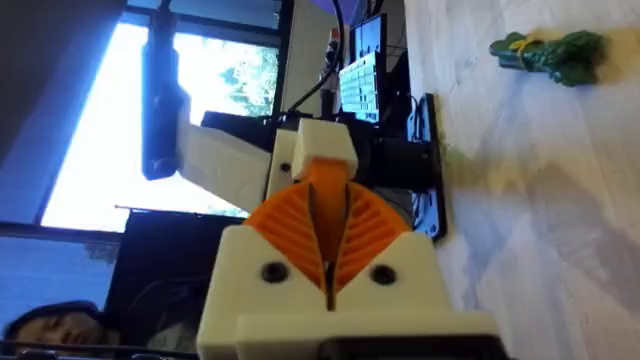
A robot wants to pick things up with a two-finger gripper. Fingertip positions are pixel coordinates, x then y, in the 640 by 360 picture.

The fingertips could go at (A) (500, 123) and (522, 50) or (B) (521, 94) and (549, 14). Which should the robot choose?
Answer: B

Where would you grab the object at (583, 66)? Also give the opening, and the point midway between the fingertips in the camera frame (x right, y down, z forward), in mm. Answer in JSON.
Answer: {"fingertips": [[532, 87], [554, 23]], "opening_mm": 46, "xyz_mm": [162, -87, 270]}

